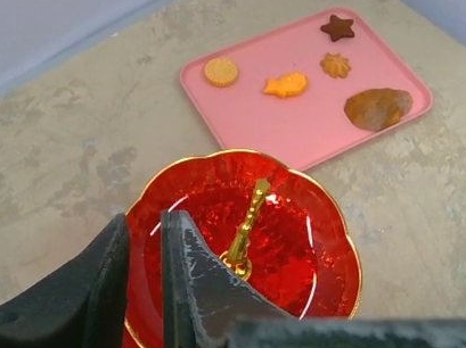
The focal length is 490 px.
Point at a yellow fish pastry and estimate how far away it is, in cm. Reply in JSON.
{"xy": [283, 88], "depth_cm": 68.1}
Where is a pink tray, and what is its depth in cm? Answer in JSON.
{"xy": [300, 129], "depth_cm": 65.5}
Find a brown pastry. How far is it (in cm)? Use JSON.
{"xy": [377, 106], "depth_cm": 66.5}
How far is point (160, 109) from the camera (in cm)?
67.3
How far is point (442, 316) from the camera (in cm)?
53.5
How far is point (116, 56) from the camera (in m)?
0.72
